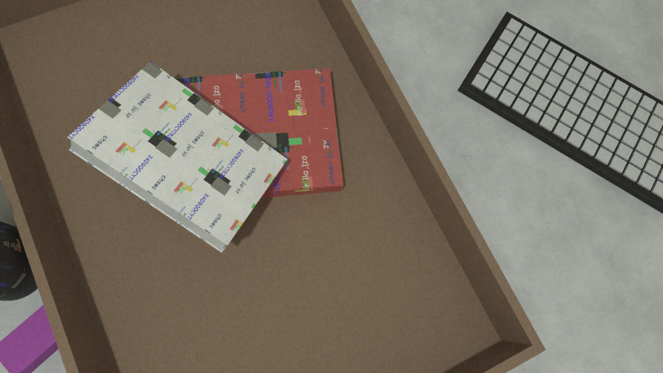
Depth reading at the book at pixel 178,155? Tell me briefly.
The book at pixel 178,155 sits about 46.3 cm away.
Say the depth of the point at 225,45. Tell me briefly.
Roughly 59.5 cm.
Depth estimate for the point at 166,228, please. Tell me briefly.
Approximately 53.3 cm.
How far would I have to move to get from the point at 221,100 to the book at pixel 178,155 in a straight line? Tell me briefly.
approx 11.2 cm
does the point at 221,100 sit further than 38 cm away from the lens
Yes
